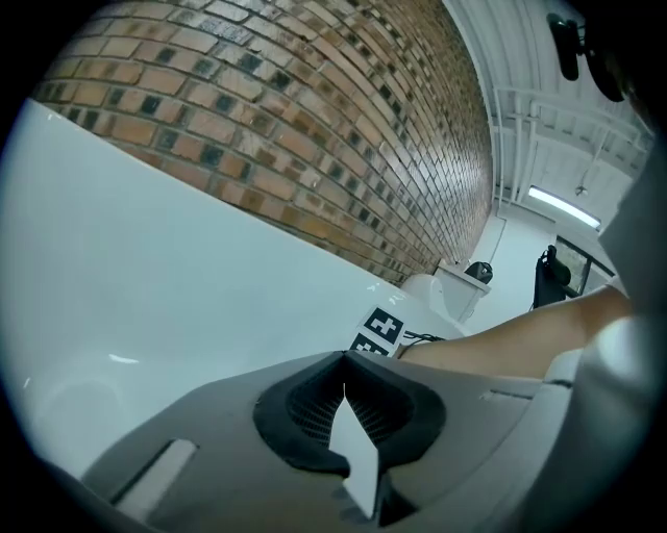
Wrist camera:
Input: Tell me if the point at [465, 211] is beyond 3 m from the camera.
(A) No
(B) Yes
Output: A
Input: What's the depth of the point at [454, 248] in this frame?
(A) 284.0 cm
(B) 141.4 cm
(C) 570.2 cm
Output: B
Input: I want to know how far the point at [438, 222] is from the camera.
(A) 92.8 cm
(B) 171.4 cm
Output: A
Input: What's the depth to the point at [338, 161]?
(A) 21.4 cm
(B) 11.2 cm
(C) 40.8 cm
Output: C
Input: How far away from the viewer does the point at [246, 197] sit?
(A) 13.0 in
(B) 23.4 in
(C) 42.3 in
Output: A
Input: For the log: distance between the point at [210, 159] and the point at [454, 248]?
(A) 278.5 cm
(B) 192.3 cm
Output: B
